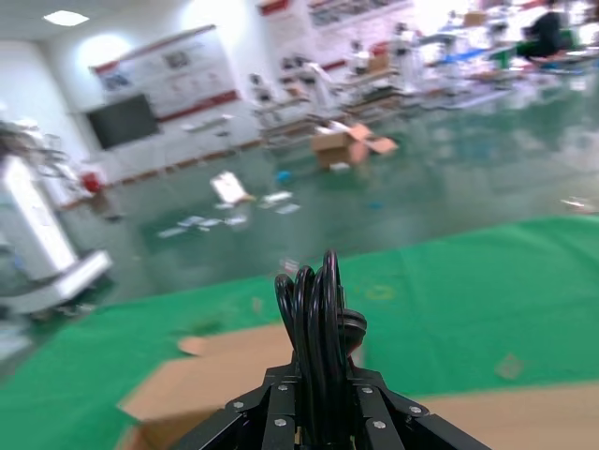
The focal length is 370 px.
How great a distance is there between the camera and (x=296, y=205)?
3638 mm

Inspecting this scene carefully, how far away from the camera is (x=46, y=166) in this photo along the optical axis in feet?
8.910

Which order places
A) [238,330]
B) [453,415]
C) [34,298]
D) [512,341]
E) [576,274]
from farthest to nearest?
[34,298]
[238,330]
[576,274]
[512,341]
[453,415]

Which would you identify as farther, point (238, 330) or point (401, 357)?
point (238, 330)

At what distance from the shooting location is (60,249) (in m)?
2.814

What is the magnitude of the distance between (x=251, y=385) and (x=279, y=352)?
0.317 ft

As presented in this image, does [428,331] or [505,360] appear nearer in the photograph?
[505,360]

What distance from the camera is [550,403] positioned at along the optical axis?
37.3cm

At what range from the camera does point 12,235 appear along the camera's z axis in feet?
8.607

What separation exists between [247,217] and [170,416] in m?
3.334

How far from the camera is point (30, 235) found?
262.8cm

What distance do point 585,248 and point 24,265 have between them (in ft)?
10.814

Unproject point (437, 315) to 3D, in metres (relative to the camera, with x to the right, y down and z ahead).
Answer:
(0.205, 0.132, 0.550)

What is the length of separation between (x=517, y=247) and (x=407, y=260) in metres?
0.192

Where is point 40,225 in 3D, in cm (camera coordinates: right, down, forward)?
(-193.0, -1.4, 268.5)

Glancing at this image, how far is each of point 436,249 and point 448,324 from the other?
22.5cm

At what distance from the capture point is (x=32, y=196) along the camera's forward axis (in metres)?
2.668

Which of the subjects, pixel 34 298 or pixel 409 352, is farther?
pixel 34 298

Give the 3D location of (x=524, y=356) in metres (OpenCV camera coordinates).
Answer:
(0.270, 0.156, 0.438)

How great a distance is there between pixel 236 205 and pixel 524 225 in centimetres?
371.9

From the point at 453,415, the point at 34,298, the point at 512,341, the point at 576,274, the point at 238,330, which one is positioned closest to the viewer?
the point at 453,415

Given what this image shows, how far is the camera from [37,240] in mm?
2644

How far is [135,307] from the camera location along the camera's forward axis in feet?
2.838
